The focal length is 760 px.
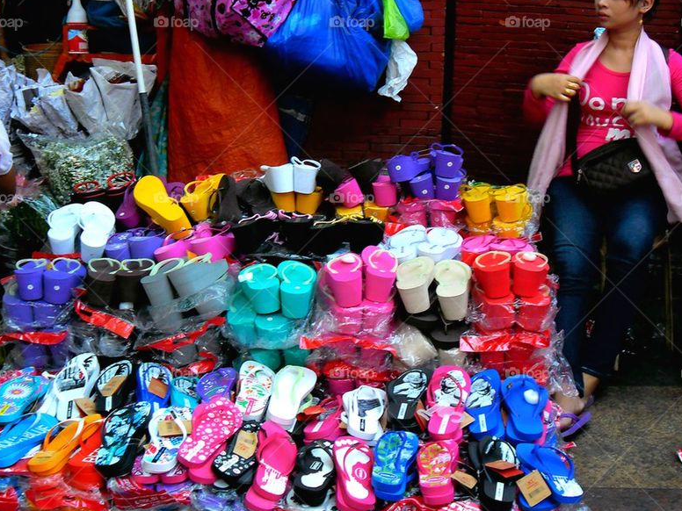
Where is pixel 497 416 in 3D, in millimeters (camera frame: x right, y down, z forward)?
(556, 572, 2710)

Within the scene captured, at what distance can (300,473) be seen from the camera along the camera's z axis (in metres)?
2.52

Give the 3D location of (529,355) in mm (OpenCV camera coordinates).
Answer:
(741, 392, 3006)

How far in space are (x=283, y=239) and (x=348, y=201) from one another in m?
0.38

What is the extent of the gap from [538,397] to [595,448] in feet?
1.89

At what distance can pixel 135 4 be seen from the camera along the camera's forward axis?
430 cm

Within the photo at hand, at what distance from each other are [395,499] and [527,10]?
9.17 ft

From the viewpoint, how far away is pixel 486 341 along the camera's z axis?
2.95 metres

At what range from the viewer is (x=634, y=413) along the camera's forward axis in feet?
11.0

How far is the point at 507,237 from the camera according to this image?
3463mm

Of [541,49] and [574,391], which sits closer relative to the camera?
[574,391]

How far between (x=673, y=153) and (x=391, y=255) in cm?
138

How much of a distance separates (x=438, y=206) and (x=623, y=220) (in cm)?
81

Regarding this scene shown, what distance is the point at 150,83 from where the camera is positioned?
4249 mm

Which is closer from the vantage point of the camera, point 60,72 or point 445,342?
point 445,342

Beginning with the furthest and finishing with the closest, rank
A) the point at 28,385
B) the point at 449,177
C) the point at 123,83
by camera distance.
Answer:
the point at 123,83
the point at 449,177
the point at 28,385

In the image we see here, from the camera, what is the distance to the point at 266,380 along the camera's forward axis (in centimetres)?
296

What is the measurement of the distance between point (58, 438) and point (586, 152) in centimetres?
251

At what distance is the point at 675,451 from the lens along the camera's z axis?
312 cm

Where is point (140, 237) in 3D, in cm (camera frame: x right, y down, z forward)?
(-87, -8, 331)

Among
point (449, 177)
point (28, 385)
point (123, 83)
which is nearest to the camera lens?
point (28, 385)

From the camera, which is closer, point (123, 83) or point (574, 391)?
point (574, 391)

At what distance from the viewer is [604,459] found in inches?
121
